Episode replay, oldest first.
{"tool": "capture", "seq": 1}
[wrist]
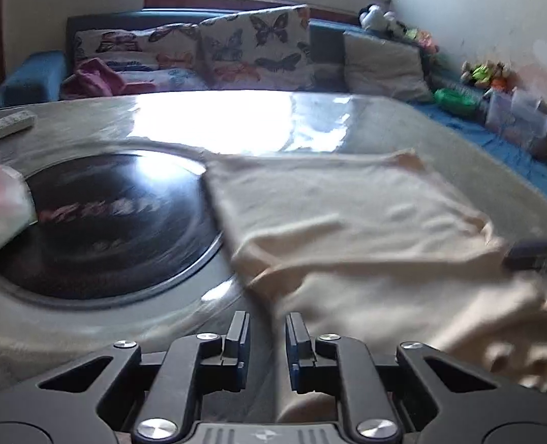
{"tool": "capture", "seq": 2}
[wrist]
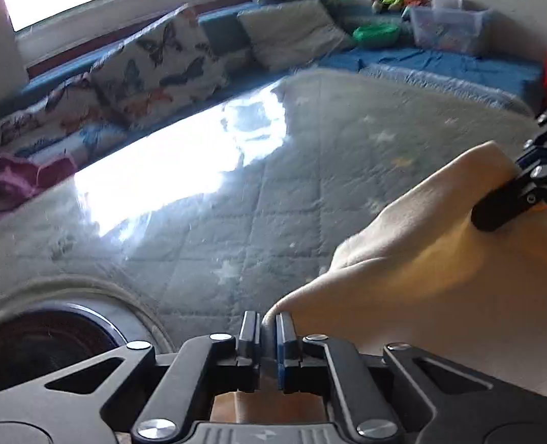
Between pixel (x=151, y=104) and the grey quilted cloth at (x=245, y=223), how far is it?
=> 1514 mm
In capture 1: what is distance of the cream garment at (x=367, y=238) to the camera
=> 323 mm
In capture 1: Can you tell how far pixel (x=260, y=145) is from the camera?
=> 468 mm
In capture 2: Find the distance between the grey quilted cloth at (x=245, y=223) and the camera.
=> 299 mm
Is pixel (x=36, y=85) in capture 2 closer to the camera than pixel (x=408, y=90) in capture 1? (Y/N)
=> Y
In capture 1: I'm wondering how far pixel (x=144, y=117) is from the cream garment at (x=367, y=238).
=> 359 mm
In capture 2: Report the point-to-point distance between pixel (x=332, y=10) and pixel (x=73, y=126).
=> 1743 mm
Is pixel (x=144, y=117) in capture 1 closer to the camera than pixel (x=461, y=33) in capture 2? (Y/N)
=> Y
